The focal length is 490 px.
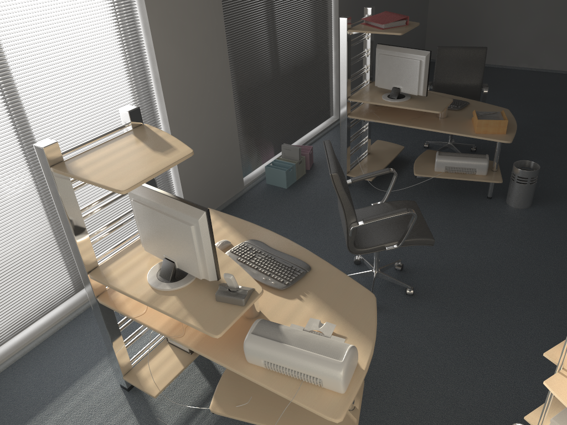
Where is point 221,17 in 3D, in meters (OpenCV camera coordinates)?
(-0.51, -1.59, 4.00)

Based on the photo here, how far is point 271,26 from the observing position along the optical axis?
470 cm

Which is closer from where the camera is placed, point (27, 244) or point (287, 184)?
point (27, 244)

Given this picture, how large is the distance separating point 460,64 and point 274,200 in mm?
2381

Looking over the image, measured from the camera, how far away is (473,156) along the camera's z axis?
4237mm

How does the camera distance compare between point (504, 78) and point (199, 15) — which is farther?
point (504, 78)

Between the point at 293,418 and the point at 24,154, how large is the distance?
2194mm

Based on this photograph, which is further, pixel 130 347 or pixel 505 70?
pixel 505 70

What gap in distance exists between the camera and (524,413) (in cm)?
260

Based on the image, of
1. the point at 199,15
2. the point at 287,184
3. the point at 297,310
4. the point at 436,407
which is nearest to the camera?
the point at 297,310

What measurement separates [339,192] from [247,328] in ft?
3.40

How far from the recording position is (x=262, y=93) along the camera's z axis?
15.9ft

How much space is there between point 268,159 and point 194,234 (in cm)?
320

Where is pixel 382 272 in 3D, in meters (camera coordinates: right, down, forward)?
(0.70, 0.43, 3.48)

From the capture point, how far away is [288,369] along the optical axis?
197cm

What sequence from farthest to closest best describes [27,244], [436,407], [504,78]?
[504,78] > [27,244] > [436,407]

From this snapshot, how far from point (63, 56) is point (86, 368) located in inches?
76.3

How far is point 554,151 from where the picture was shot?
5.16 metres

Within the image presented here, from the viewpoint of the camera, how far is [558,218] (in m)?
4.12

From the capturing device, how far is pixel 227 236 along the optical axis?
2.89 meters

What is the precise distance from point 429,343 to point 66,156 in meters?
2.61

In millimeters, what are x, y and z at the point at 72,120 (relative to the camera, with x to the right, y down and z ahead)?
(-1359, -595, 3168)

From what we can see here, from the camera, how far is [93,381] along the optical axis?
9.73 ft
